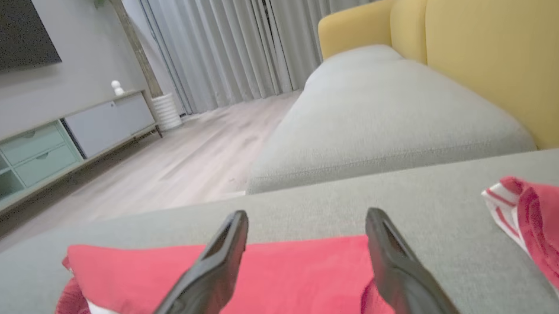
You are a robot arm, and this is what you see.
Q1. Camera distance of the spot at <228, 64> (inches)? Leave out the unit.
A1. 148.5

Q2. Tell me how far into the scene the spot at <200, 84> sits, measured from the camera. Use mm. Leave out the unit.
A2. 3925

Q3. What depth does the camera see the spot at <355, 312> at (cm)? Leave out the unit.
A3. 15.3

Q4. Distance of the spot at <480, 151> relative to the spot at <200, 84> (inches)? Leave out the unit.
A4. 149.9

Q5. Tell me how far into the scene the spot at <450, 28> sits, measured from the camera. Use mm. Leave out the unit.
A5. 971

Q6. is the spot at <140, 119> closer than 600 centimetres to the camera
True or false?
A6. True

